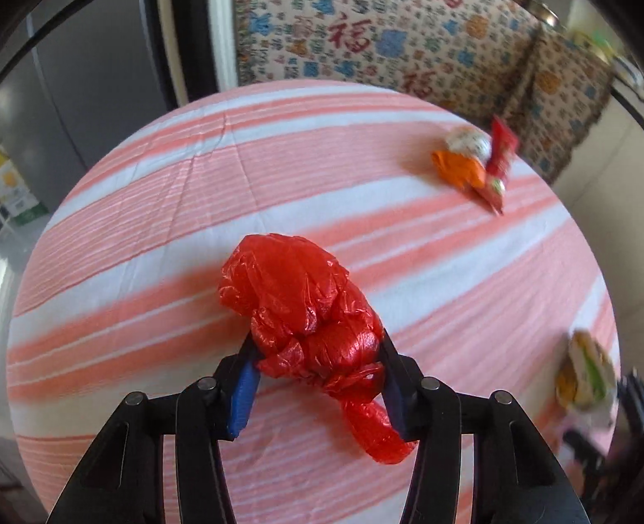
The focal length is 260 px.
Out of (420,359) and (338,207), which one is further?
(338,207)

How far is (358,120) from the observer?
0.269 metres

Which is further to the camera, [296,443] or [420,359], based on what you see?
[420,359]

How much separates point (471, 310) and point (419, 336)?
48 millimetres

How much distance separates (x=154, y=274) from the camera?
15.0 cm

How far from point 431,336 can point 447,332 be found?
1.2 centimetres

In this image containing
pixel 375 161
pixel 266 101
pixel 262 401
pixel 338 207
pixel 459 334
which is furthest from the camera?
pixel 266 101

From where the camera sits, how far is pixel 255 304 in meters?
0.109

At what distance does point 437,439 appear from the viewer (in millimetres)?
51

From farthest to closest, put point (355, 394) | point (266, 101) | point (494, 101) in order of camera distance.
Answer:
point (494, 101) → point (266, 101) → point (355, 394)

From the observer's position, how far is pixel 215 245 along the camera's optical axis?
0.165 meters

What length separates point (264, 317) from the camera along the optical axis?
98 millimetres

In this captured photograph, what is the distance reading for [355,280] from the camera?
161 mm

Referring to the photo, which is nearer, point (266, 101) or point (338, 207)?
point (338, 207)

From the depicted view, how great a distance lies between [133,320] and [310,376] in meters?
0.120

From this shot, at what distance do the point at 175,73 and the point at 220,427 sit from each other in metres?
0.817

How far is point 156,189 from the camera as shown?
189 mm

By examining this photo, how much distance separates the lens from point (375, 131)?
0.259 meters

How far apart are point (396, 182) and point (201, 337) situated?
0.631ft

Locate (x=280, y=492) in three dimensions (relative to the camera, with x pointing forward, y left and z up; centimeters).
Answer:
(9.3, 2.1, -11.7)

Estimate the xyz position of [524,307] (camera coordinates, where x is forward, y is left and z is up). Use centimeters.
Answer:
(16.3, -16.5, -3.5)

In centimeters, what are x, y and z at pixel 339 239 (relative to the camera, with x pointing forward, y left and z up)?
(17.6, -1.2, 1.5)
